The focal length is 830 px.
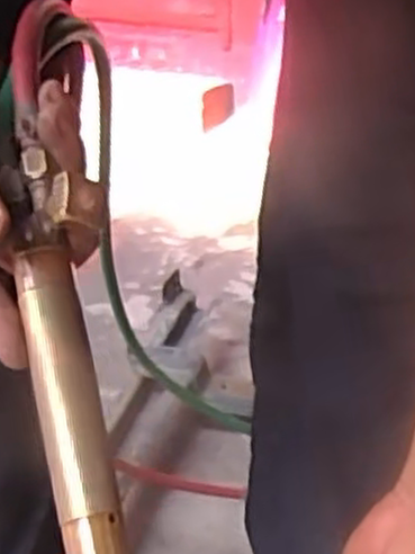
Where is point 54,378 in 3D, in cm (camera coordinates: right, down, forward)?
(-6.6, 4.5, 36.8)

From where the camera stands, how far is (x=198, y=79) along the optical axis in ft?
8.556

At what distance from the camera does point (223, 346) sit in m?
1.460

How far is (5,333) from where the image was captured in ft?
1.232

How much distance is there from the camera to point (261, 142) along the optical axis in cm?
261.7

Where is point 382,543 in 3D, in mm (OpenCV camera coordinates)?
(78, 119, 355)

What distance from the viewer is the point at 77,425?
0.363 m

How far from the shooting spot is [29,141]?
1.298ft

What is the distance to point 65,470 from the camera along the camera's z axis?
35.3 centimetres

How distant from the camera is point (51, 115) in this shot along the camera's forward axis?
1.297ft

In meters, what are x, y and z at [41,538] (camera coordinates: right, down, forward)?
(-0.120, 0.190, 0.597)

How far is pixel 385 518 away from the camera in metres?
0.360
